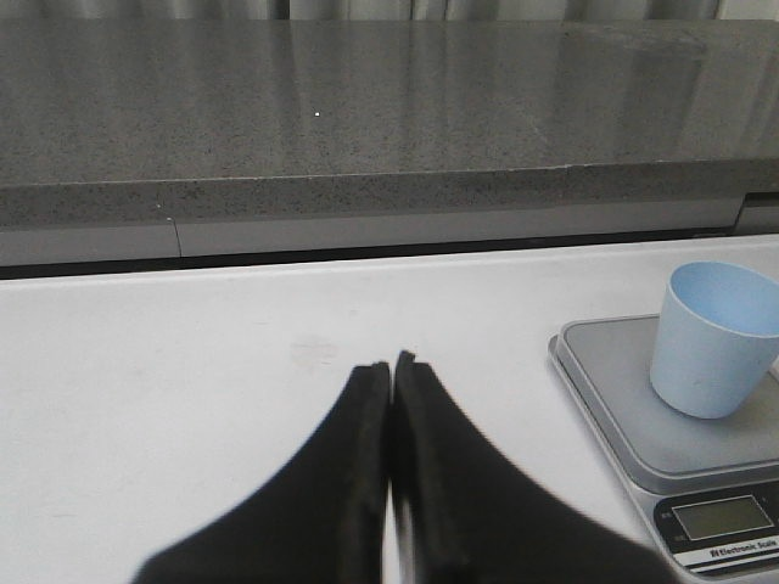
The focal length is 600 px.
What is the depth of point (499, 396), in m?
0.456
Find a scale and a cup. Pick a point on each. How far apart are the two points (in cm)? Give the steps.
Scale: pixel (699, 477), depth ≈ 36.0 cm
Cup: pixel (718, 329), depth ≈ 33.8 cm
Difference in the image plane ≈ 9.1 cm
Depth difference = 36.0 − 33.8 = 2.2 cm
Straight-line distance = √(difference in the image plane² + depth difference²) = √(9.1² + 2.2²) = 9.4 cm
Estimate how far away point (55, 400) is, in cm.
44.2
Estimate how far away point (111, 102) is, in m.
0.682
